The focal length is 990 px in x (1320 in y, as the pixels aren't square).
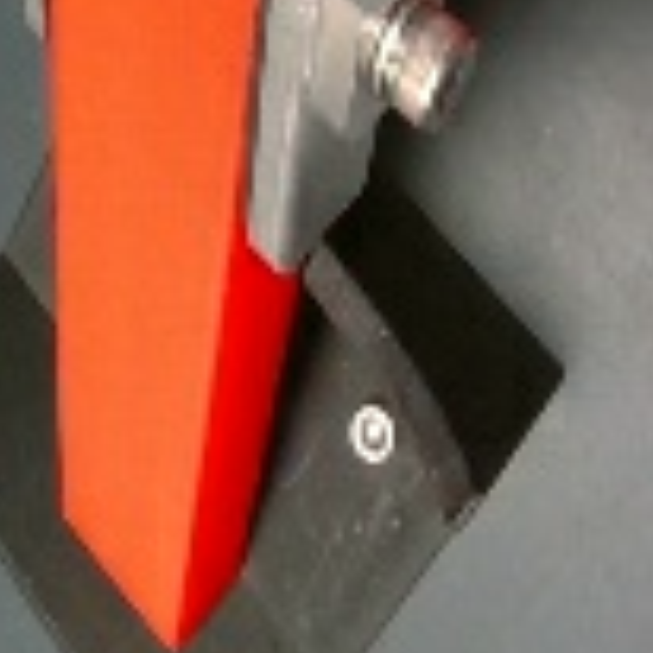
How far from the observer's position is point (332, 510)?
22.9cm

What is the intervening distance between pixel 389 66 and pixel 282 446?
12.8 cm

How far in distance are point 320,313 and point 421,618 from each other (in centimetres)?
5.6

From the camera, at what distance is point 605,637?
0.218 metres

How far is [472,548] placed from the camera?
226 mm

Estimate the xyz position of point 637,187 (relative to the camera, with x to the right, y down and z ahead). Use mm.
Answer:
(59, -21, 206)

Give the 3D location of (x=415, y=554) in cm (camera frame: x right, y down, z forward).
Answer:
(1.8, 3.7, 22.3)

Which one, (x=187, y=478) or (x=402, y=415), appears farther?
(x=187, y=478)

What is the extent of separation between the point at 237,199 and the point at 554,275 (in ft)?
0.303

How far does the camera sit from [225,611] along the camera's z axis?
0.235 metres

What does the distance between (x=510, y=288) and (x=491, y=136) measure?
0.024m

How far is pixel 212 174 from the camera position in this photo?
140mm

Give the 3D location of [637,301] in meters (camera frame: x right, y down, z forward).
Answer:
(0.060, -0.004, 0.208)

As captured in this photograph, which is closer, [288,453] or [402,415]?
[402,415]

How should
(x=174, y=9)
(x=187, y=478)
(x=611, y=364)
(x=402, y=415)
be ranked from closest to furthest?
(x=174, y=9)
(x=402, y=415)
(x=187, y=478)
(x=611, y=364)

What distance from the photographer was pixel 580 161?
209mm

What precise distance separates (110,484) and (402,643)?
0.238ft

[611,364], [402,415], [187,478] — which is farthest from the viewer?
[611,364]

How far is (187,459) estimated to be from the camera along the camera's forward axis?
7.30 inches

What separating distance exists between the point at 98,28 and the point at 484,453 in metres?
0.080

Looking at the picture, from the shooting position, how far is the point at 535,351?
21.0 cm

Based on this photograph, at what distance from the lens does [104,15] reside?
0.139 metres

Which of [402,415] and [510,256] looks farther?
[510,256]
